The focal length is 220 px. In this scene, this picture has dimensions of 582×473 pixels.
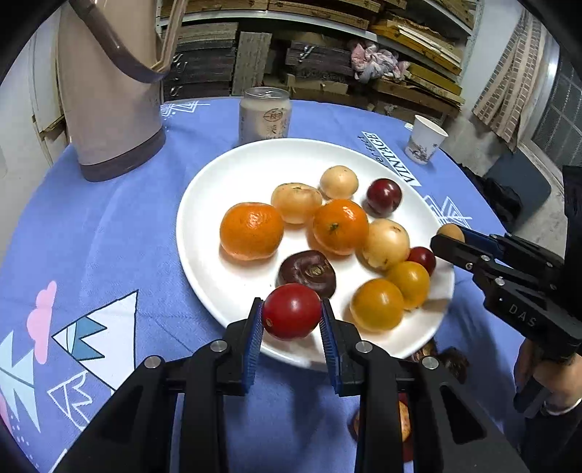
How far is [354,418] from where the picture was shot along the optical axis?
120mm

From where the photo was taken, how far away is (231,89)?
973mm

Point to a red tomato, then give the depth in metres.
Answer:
(291, 311), 0.100 metres

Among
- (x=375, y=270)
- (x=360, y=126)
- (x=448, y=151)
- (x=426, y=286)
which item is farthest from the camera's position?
(x=448, y=151)

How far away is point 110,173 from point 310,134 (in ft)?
1.050

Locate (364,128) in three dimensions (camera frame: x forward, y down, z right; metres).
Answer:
(0.412, -0.255, 0.156)

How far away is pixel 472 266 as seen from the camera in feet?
0.379

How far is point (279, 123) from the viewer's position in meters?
0.235

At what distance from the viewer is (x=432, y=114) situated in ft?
3.630

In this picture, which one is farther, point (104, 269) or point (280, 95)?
point (280, 95)

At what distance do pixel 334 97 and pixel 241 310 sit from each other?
1.312 meters

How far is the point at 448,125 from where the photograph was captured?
1192 mm

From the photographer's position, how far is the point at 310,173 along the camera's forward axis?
0.256 meters

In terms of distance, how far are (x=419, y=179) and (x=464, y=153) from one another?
4.709 ft

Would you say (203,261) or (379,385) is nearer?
(379,385)

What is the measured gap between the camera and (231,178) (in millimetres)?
214

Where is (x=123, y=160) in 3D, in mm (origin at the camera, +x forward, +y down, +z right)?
(223, -118, -227)

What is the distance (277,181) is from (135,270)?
17.2cm

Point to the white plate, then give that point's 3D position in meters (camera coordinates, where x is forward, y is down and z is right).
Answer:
[203, 233], at (0.170, -0.011, -0.071)
